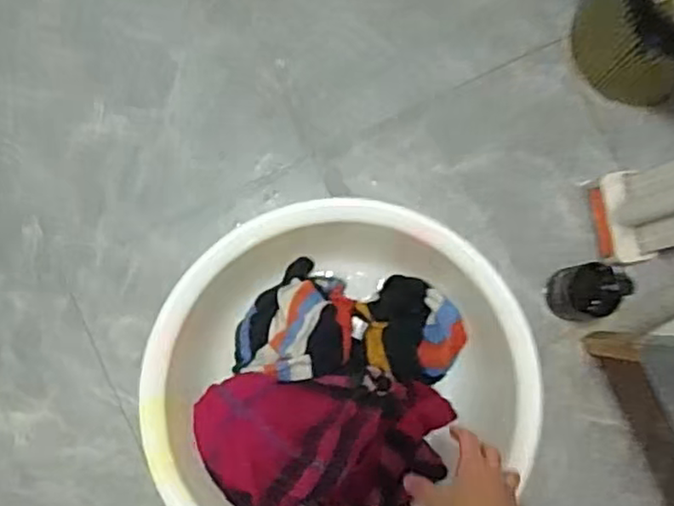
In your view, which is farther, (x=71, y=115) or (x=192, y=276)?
(x=71, y=115)

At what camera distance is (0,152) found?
96.1cm

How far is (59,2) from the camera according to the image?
3.280 feet

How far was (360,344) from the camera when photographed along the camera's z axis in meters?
0.914

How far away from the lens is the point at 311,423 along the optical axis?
0.818 meters

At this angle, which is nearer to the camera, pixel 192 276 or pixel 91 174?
pixel 192 276

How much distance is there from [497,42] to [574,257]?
13.04 inches

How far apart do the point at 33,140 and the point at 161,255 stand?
23.9 cm

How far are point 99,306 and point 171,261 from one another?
11.6cm

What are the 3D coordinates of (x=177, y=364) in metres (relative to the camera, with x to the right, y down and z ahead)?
(-0.195, 0.138, 0.828)

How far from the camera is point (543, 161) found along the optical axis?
3.201 feet

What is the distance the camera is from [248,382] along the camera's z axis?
2.805 ft

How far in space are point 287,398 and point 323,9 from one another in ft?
1.801

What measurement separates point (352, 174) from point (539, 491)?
52.2cm

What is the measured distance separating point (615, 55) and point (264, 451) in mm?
659

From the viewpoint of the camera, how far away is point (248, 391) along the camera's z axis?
33.28 inches

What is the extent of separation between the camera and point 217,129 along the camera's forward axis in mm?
969

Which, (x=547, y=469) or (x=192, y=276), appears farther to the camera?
(x=547, y=469)

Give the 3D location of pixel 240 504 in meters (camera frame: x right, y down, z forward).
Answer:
(-0.119, 0.314, 0.828)

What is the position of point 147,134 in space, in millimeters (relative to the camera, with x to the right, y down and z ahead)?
(-266, -165, 970)

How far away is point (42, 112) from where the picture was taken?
971 mm
